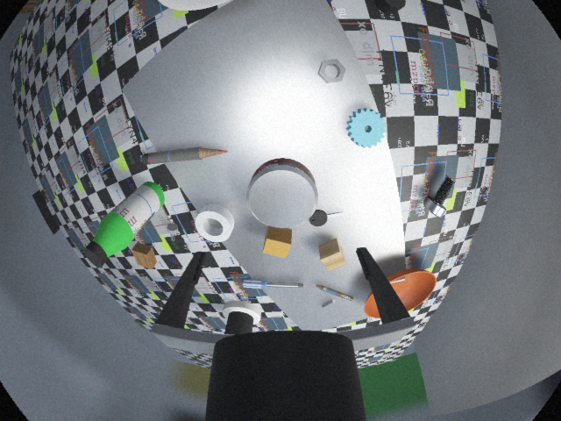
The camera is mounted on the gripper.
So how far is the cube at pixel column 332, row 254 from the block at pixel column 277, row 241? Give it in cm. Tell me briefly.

My estimate is 8.3 cm.

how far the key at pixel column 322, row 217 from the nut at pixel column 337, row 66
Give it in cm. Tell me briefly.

Around 19.7 cm, point to point.

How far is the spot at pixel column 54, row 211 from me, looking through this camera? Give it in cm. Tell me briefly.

I'd estimate 32.5 cm.

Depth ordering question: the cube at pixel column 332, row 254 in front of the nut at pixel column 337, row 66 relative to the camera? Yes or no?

No.

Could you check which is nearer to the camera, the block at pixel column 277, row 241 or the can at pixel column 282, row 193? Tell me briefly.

I'd say the can.

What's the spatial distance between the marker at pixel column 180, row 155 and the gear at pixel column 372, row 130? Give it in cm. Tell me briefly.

About 23.3 cm apart.

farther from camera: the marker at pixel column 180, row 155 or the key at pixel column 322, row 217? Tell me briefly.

The key is the farther one.

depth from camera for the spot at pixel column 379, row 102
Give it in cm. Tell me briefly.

About 19.8 cm.

